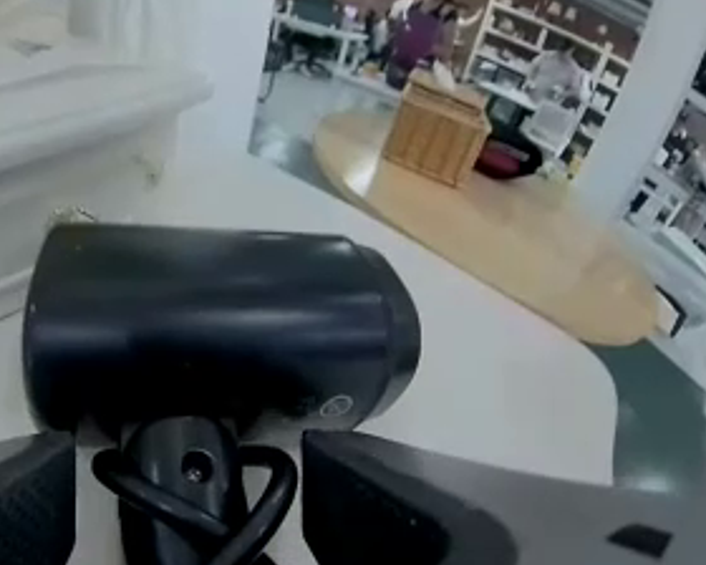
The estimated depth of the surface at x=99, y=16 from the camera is 7 in.
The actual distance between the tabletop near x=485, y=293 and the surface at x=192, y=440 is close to 9 in.
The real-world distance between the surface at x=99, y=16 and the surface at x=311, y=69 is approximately 180 in.
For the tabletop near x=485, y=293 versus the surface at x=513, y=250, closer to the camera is the tabletop near x=485, y=293.
